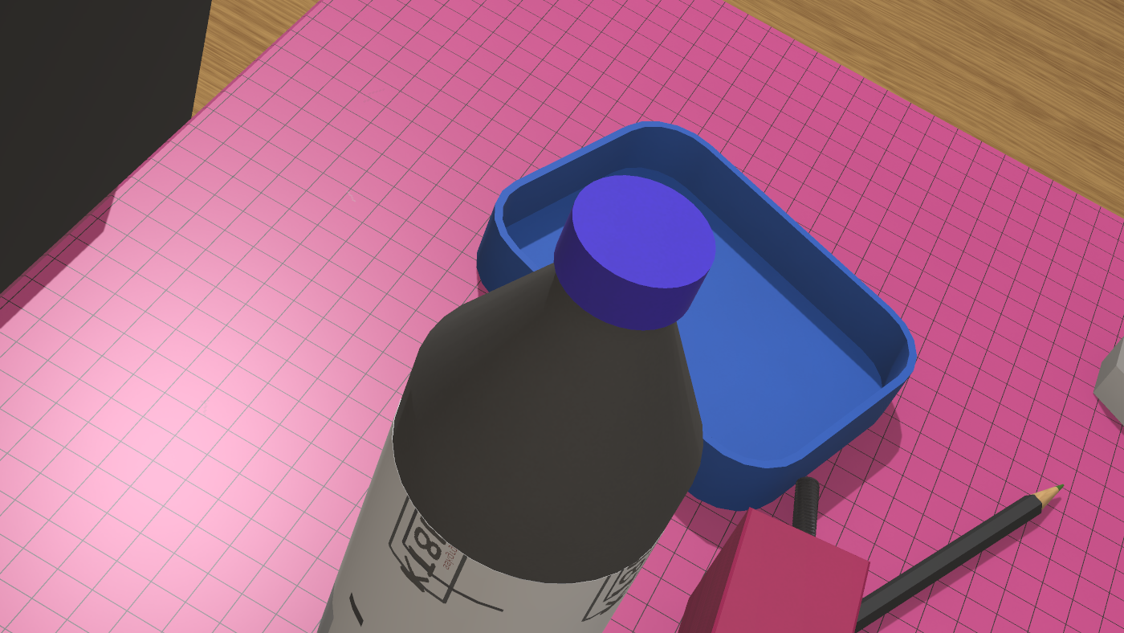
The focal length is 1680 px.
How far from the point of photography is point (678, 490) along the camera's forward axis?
0.366 m

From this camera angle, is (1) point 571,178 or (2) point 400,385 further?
(1) point 571,178

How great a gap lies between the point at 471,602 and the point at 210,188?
0.800ft

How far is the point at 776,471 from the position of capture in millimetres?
533

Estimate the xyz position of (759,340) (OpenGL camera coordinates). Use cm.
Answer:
(7.0, -0.8, -59.6)

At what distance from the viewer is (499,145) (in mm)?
627

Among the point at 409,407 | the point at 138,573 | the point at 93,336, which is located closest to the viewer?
the point at 409,407

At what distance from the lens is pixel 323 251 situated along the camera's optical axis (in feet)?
1.861

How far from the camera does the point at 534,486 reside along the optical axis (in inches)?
13.72

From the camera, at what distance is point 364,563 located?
1.317 ft

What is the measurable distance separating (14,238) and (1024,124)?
1.449 m

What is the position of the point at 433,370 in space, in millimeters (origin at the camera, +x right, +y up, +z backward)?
(-28, -12, -363)

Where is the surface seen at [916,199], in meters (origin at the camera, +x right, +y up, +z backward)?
(0.143, 0.047, -0.678)

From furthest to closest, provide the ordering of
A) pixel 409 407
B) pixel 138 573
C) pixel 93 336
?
1. pixel 93 336
2. pixel 138 573
3. pixel 409 407

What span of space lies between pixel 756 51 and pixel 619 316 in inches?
15.91

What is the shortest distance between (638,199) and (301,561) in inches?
7.86

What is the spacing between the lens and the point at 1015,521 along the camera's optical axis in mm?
570

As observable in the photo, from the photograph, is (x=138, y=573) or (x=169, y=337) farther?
(x=169, y=337)

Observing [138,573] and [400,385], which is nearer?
[138,573]

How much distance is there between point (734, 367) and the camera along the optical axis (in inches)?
22.99

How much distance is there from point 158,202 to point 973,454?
296 mm

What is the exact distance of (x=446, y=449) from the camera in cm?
35.4

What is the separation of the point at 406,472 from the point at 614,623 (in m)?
0.156
